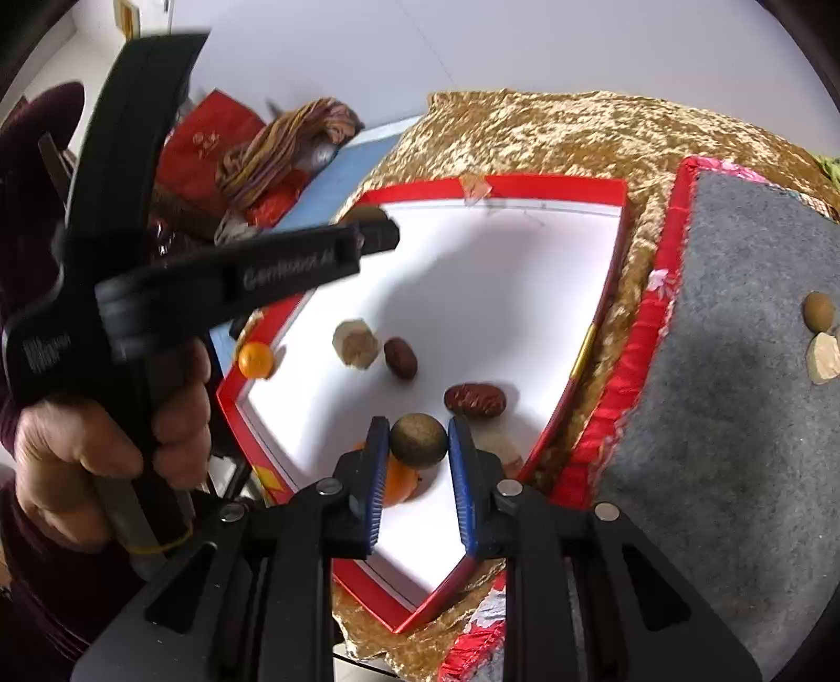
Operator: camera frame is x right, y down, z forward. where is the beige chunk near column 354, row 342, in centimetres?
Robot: (-3.8, -0.3, 19.2)
